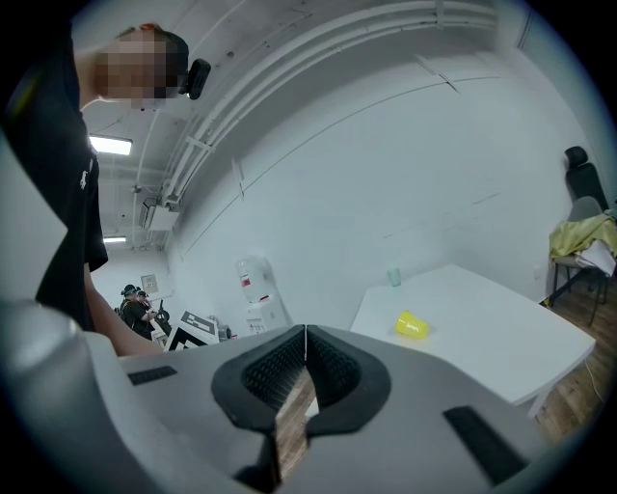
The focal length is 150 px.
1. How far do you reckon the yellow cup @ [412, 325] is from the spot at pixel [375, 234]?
I'd say 75.5 centimetres.
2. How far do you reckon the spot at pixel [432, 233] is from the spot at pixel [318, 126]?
I'd say 128.9 centimetres.
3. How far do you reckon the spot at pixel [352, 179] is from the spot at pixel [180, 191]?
I'd say 227.7 centimetres.
